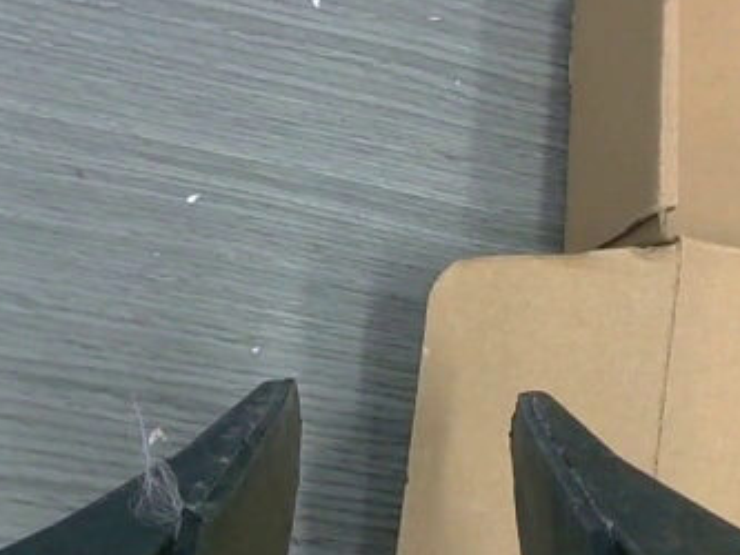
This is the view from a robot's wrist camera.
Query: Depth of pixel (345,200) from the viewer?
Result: 25.0 centimetres
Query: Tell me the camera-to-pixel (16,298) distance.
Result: 22.6 centimetres
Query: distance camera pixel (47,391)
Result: 22.2 centimetres
